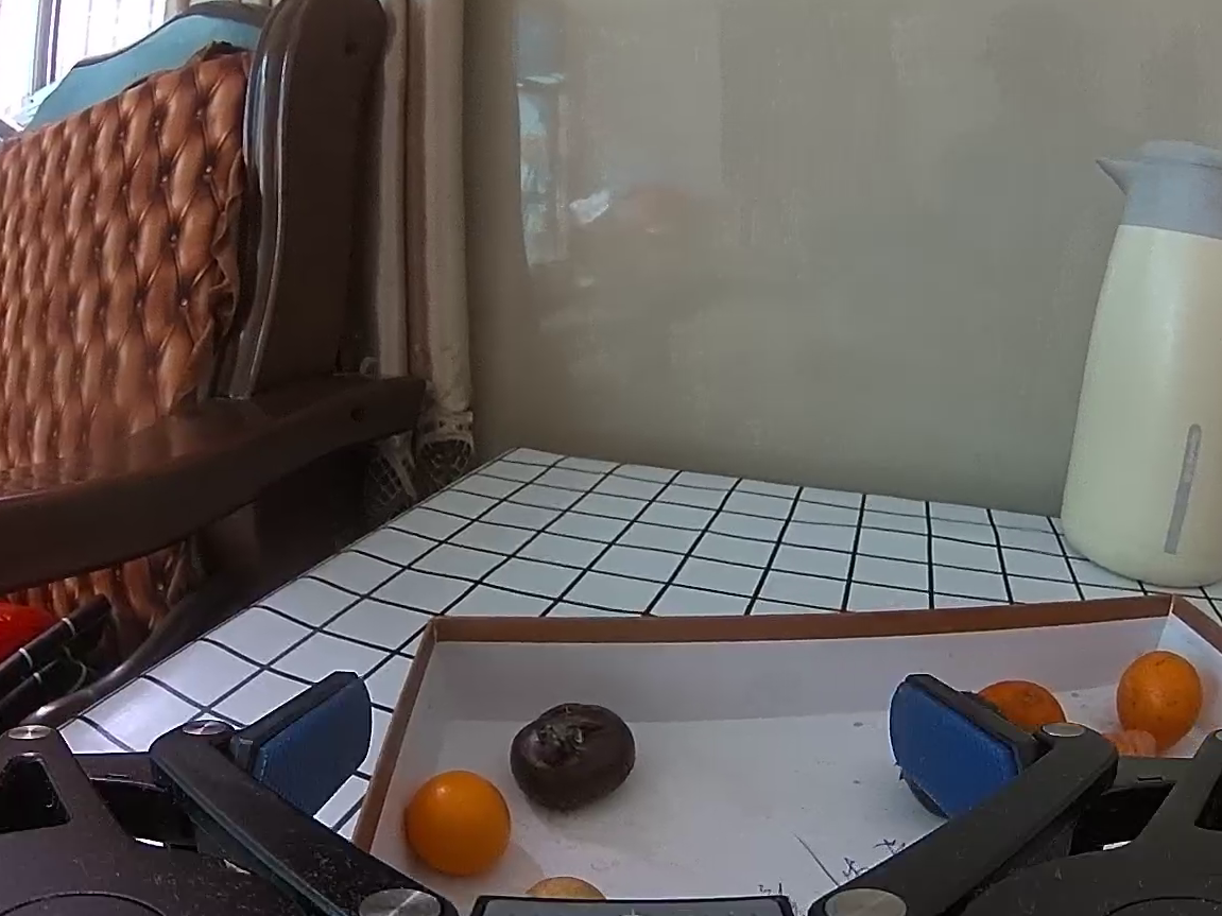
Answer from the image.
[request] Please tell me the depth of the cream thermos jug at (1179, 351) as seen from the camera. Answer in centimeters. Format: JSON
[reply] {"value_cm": 37.9}
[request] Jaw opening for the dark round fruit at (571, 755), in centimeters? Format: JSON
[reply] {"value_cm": 4.2}
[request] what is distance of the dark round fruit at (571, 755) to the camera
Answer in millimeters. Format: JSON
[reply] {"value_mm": 249}
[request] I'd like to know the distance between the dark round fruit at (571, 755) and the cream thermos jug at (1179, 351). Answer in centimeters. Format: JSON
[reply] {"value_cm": 39.7}
